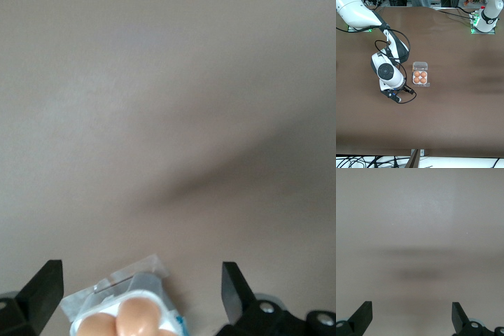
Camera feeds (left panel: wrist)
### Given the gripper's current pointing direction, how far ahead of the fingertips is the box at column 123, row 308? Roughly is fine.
I'd say 8 cm.

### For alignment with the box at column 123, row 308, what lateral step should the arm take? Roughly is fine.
Should be 3 cm left.

